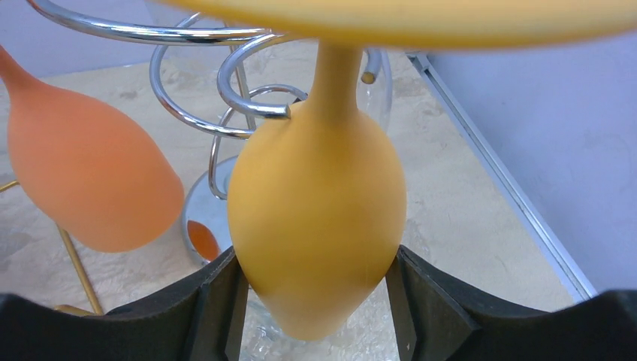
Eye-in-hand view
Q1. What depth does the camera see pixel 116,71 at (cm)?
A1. roughly 46.4 centimetres

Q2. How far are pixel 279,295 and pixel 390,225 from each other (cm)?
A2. roughly 4.3 centimetres

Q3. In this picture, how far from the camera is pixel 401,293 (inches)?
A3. roughly 4.8 inches

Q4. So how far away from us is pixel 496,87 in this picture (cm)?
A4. roughly 41.1 centimetres

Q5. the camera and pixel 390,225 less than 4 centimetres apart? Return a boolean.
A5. false

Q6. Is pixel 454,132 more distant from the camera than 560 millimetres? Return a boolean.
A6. false

